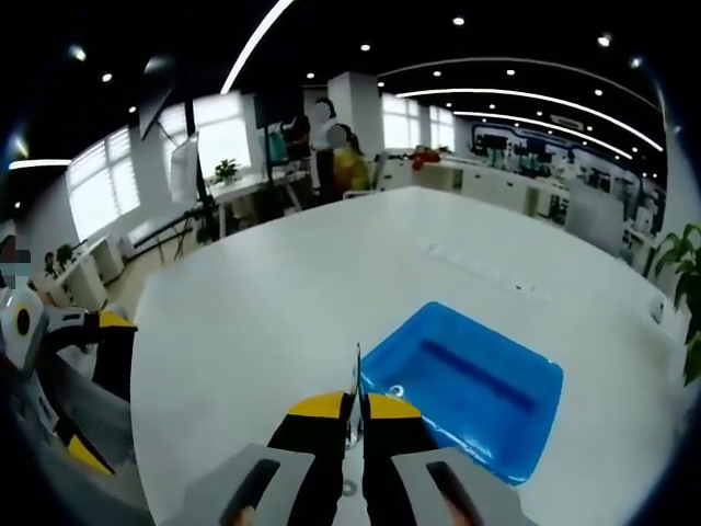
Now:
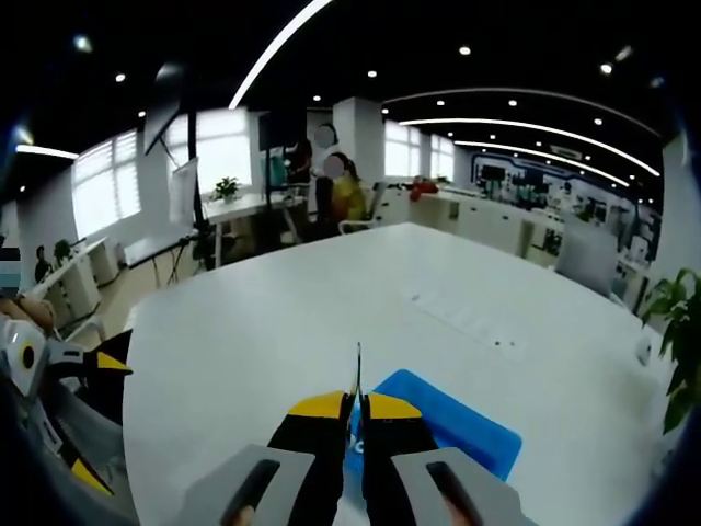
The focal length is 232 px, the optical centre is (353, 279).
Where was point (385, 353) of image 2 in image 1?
[406, 297]
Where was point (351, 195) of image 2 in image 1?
[352, 166]
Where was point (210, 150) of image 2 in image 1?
[207, 135]
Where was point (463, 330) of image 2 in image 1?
[483, 276]
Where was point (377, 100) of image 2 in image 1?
[372, 73]
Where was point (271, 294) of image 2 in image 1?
[281, 253]
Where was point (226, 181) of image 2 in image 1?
[225, 163]
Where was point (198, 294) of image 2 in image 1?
[206, 262]
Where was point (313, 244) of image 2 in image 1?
[319, 209]
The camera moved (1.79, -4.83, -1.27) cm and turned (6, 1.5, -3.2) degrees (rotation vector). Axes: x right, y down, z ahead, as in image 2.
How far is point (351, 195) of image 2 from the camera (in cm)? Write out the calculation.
In image 1: (352, 166)
Lens distortion: too large to triangulate
Depth by eye ≈ 191.4 cm
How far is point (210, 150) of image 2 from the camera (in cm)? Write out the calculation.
In image 1: (207, 135)
Lens distortion: too large to triangulate
Depth by eye ≈ 318.4 cm
